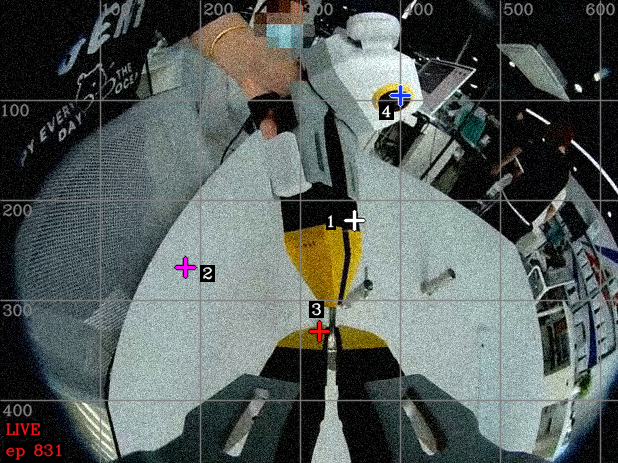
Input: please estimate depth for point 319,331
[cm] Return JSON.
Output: {"value_cm": 10.4}
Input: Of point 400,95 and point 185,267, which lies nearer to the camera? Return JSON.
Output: {"value": "point 400,95"}
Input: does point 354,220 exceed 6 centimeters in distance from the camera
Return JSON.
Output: {"value": true}
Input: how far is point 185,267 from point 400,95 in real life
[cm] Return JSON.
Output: {"value_cm": 27.2}
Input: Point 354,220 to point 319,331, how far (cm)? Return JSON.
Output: {"value_cm": 7.4}
